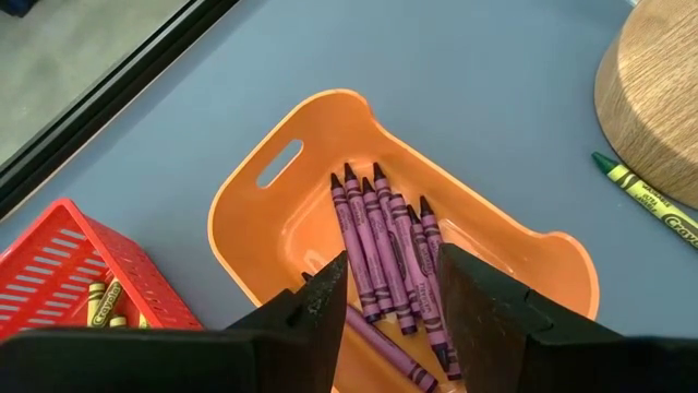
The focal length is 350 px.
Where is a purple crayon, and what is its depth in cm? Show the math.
Pixel: (390, 269)
Endpoints: (365, 178), (411, 333)
Span in the image = sqrt((411 - 365)^2 + (333 - 178)^2) = 162 px
Actual span: about 9.1 cm
Distance from the camera = focal length * actual span / span in the image = 350 * 9.1 / 162 = 19.7 cm
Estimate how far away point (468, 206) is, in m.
0.175
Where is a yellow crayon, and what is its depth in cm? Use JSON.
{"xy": [107, 304], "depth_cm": 22.5}
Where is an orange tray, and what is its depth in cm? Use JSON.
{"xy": [275, 236], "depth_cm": 21.7}
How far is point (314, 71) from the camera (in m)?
0.263
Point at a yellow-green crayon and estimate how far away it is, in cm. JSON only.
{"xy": [618, 174], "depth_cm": 18.5}
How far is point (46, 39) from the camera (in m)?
1.783
